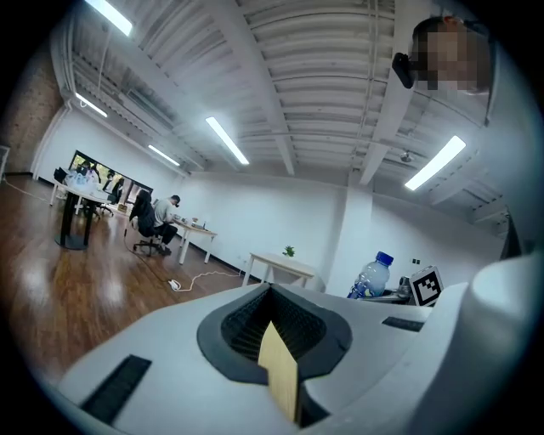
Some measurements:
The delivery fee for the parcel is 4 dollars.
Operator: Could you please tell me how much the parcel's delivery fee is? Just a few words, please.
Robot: 4 dollars
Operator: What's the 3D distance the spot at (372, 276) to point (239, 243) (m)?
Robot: roughly 3.10 m
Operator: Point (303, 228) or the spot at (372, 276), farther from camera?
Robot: point (303, 228)
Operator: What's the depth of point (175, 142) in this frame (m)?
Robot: roughly 2.97 m
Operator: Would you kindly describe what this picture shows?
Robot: A fisheye view from a gripper shows a bright room with a wooden floor, white walls, tables and a person sitting at a desk, while another person with a blurred face is at the upper right.
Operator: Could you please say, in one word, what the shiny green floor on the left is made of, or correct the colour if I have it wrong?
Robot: Brown
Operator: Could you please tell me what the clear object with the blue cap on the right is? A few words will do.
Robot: A plastic bottle
